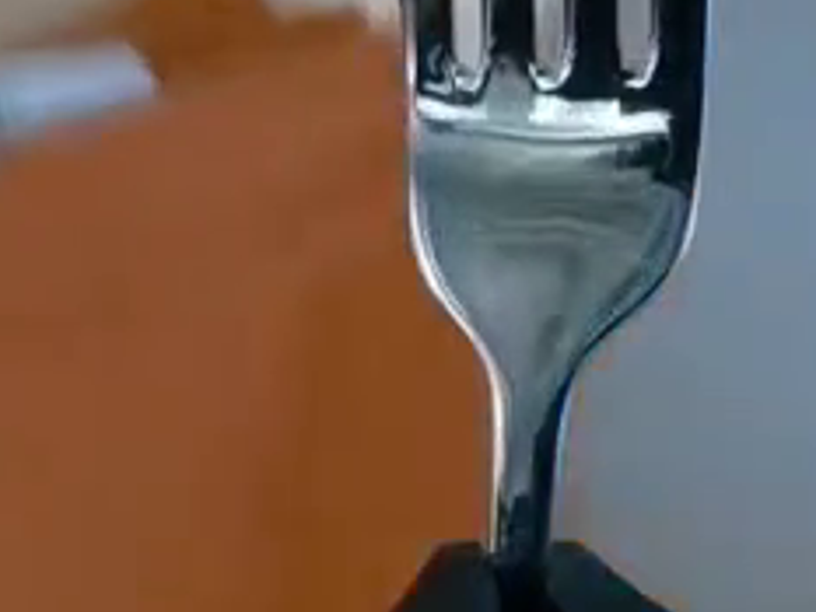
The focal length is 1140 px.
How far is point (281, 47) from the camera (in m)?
0.182
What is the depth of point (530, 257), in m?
0.103
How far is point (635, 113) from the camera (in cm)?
10.1
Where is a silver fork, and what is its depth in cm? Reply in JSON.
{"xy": [551, 145], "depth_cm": 10.1}
